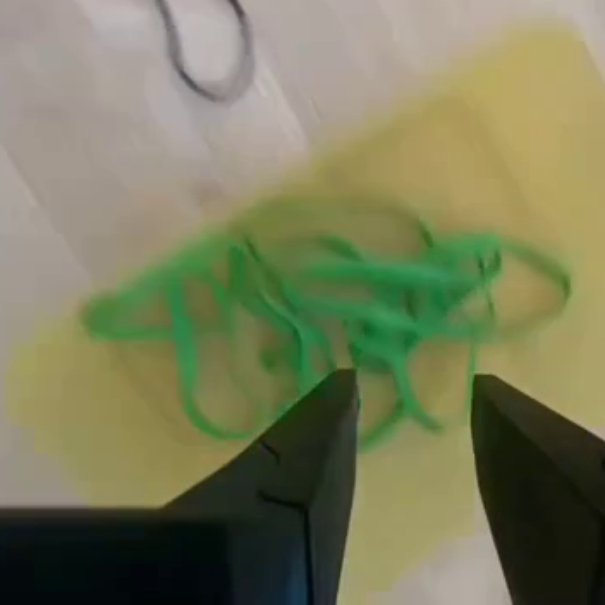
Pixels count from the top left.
Input: How far in front of the end effector tip, along its axis, is the yellow basket @ (x=590, y=191)?
Output: About 14.3cm.
Input: Is the closest approach of the TCP's axis to the yellow basket @ (x=590, y=191) within 4cm? True or false?
Output: False
